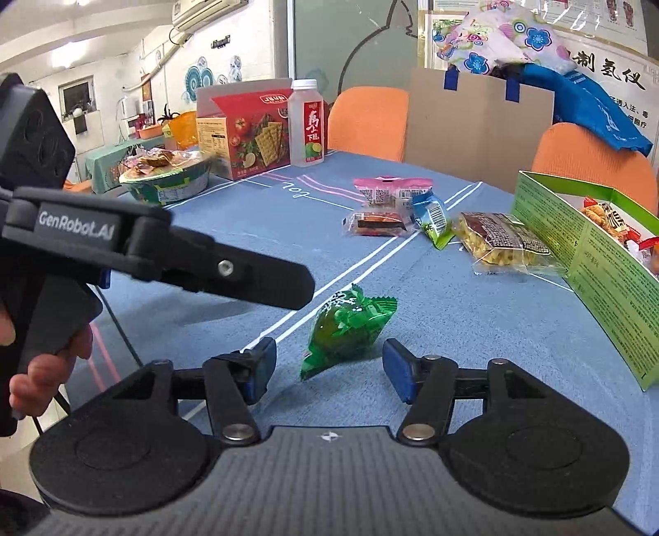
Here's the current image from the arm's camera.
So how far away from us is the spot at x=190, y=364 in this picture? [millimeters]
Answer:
175 mm
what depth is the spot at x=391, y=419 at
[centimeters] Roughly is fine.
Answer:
15 cm
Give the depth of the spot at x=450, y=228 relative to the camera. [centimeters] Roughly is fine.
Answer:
30 cm
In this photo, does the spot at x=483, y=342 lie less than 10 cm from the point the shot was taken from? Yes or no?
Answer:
no
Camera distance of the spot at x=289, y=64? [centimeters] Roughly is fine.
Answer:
132 cm
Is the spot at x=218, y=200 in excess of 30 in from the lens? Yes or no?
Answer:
no
